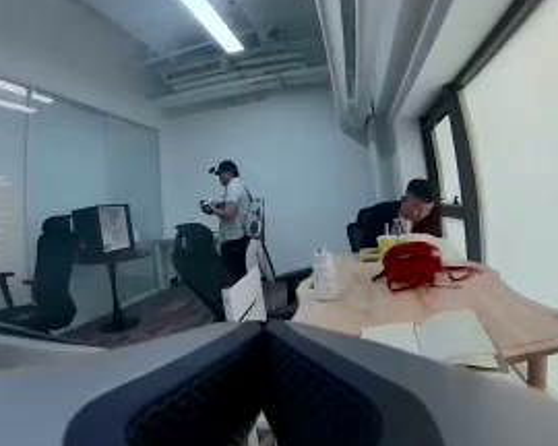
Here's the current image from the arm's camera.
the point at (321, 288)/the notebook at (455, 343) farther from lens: point at (321, 288)
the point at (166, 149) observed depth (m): 4.5
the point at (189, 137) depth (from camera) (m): 4.5
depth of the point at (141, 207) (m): 4.0
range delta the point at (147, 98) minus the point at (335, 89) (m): 1.6
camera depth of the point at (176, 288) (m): 4.4
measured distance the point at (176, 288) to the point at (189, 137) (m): 2.2
